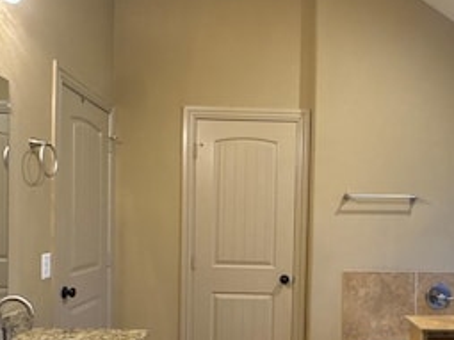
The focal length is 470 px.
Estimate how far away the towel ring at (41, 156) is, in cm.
228.1
